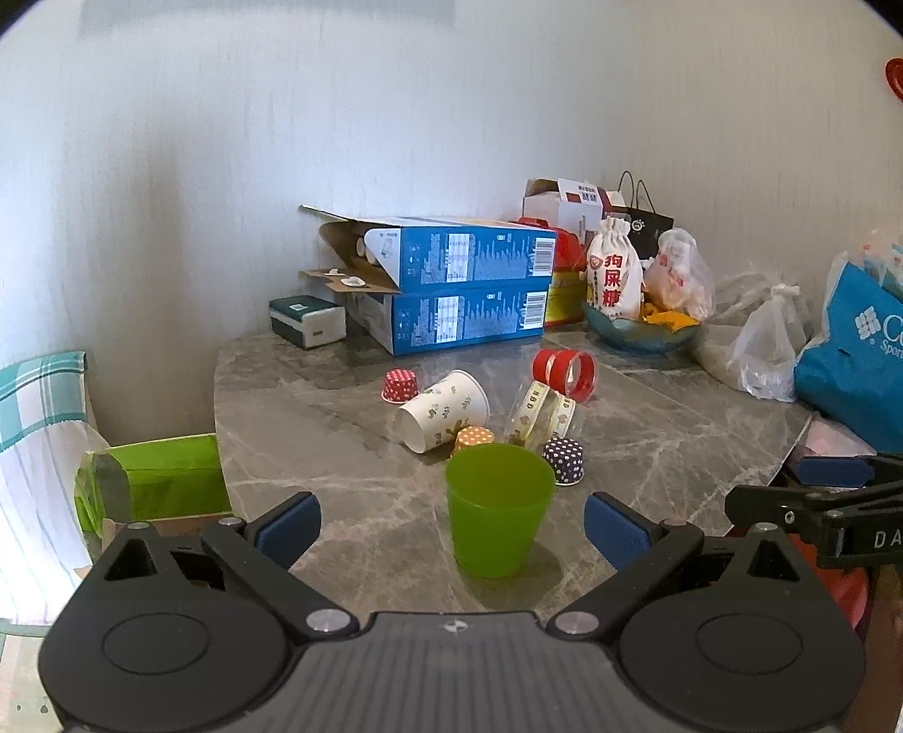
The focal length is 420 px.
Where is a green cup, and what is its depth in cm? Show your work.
Position in the image: (500, 484)
Edge pixels: (497, 443), (507, 575)
Size in pixels = √((507 - 497)² + (575 - 443)²) = 132 px
Real size ≈ 9.8 cm
Depth = focal length · real size / size in pixels = 420 · 9.8 / 132 = 31.2 cm
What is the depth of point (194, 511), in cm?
42.1
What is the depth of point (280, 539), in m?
0.105
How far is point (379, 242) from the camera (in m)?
0.561
